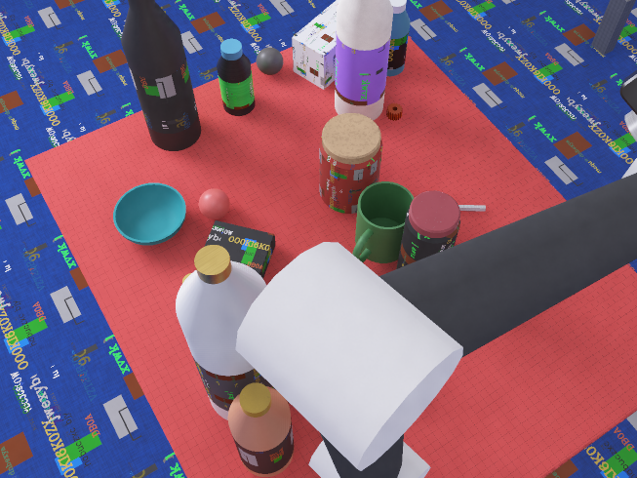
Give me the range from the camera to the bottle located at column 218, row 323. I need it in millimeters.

646

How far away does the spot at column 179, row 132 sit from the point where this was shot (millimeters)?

1039

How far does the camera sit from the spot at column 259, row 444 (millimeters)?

717

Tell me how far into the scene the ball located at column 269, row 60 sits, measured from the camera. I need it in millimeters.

1118

